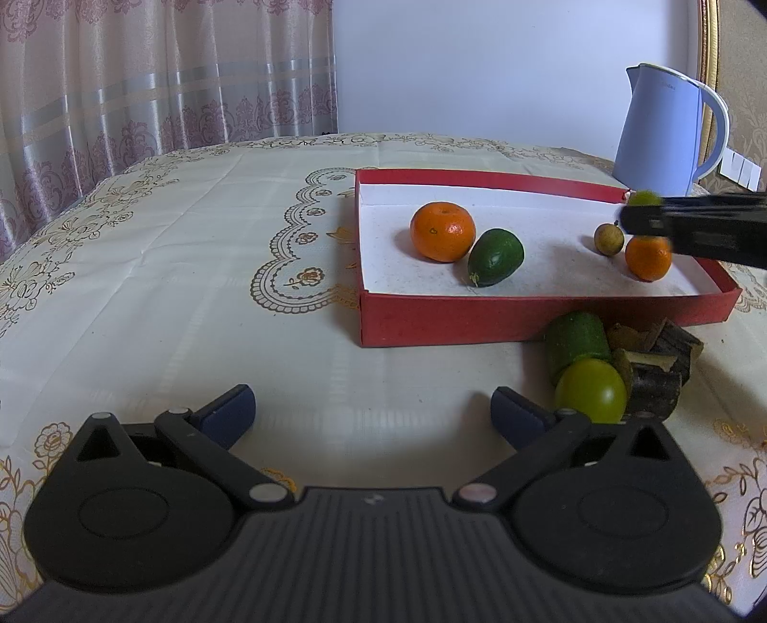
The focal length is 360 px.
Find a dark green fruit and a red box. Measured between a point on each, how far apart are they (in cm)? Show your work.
Dark green fruit: at (495, 258), depth ~ 20.2 cm
Red box: at (528, 319), depth ~ 16.6 cm
Difference across the image ~ 3.5 cm
Depth difference = 20.2 - 16.6 = 3.6 cm
Distance = sqrt(difference across the image**2 + depth difference**2) = sqrt(3.5**2 + 3.6**2) = 5.0 cm
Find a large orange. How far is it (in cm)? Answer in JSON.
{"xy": [442, 231], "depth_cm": 22.0}
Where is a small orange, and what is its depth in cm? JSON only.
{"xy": [647, 259], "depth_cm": 21.9}
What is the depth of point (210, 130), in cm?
78.6
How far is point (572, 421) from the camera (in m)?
0.083
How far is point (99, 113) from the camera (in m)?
0.523
